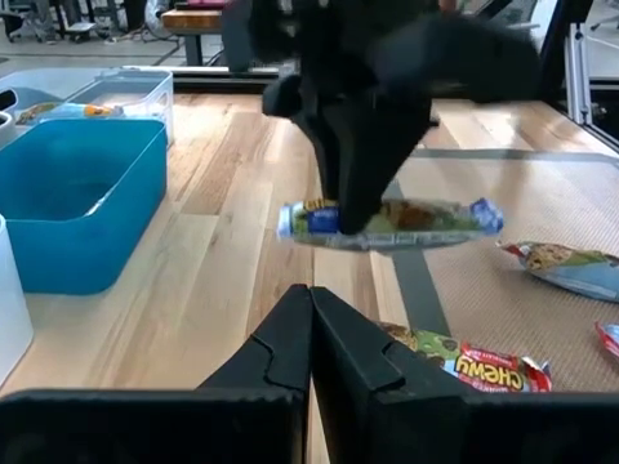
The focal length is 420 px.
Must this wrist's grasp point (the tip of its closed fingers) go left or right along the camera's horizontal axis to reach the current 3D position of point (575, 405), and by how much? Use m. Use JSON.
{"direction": "right", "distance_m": 0.021}

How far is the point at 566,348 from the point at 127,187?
325 mm

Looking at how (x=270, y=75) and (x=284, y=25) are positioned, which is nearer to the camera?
(x=284, y=25)

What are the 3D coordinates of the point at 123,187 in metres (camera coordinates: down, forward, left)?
(-0.034, 0.305, 0.141)

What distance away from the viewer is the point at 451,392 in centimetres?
5.7

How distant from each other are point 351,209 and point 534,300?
19.7cm

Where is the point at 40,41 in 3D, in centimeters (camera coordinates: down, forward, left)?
(-172.3, 357.8, 243.2)

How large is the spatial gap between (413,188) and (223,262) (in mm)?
223

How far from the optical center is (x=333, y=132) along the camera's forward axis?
0.734 feet

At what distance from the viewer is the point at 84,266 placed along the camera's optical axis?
0.278 m

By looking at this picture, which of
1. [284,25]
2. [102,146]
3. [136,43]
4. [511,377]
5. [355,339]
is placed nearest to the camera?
[355,339]

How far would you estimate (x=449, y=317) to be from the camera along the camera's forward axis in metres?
0.295

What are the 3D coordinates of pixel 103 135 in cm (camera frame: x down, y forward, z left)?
(-9.5, 39.6, 20.3)

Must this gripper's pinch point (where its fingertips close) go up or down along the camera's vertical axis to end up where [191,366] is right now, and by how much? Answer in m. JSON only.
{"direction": "down", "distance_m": 0.062}

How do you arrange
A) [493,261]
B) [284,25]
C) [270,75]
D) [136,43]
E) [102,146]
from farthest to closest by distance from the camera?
[136,43], [270,75], [102,146], [493,261], [284,25]

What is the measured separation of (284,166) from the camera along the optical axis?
1.587ft

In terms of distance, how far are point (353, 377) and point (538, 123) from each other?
0.675 meters

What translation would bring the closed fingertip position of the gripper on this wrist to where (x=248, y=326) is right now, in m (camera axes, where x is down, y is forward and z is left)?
(0.044, 0.169, 0.043)

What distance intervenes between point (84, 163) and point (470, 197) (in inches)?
15.45

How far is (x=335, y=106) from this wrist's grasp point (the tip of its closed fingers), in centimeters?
13.1

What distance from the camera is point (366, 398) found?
61mm

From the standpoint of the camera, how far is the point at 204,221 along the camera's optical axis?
383mm

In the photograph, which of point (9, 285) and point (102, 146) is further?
point (102, 146)

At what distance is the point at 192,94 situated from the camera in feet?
2.331

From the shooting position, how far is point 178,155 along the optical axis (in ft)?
1.652

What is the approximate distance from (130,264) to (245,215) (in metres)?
0.114
